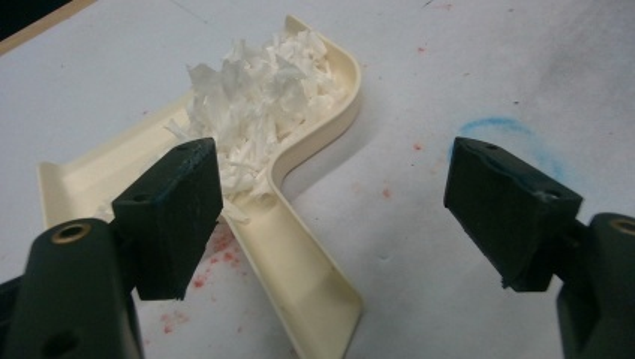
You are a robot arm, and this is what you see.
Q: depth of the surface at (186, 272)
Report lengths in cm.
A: It's 8.2cm away.
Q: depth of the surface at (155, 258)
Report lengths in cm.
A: It's 7.3cm away.
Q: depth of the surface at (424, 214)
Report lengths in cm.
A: It's 14.0cm away.
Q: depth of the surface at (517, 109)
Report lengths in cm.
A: It's 15.7cm away.
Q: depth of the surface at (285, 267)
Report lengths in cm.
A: It's 14.0cm away.
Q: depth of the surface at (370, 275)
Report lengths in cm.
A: It's 13.1cm away.
